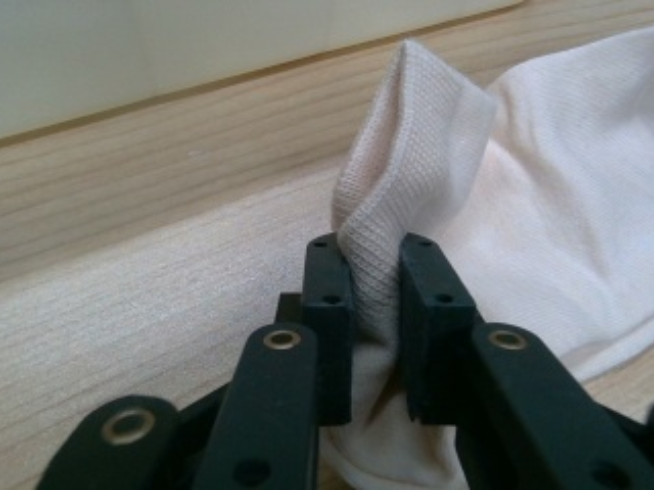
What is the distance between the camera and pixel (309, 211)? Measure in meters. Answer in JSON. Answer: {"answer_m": 0.125}
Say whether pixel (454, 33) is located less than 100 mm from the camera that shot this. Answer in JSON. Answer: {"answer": false}
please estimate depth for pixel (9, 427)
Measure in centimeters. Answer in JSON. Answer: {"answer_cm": 9.3}
